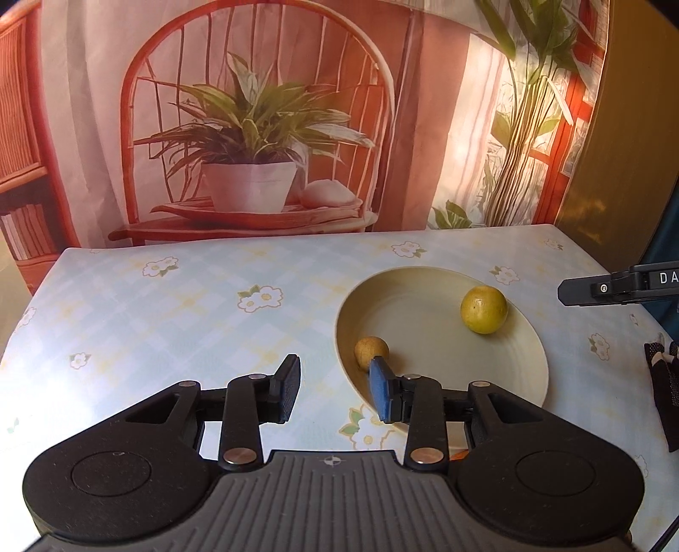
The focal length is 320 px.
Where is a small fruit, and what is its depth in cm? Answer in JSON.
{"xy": [368, 347], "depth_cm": 23.7}
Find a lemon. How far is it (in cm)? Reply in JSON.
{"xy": [484, 309], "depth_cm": 26.5}
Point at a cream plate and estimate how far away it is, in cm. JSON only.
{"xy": [408, 307], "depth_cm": 30.7}
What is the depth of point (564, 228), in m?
0.647
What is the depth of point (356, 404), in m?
0.229
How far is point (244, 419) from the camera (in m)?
0.075
